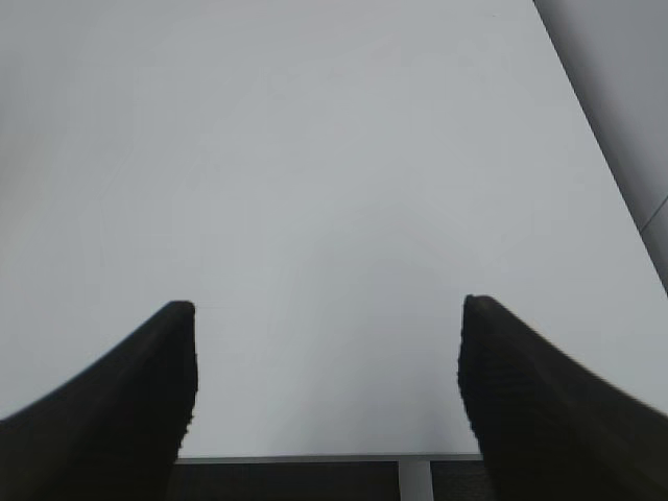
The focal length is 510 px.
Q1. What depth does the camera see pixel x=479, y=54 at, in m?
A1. 0.568

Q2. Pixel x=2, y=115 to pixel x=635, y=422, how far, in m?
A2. 0.599

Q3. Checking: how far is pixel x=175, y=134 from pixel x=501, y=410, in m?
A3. 0.457

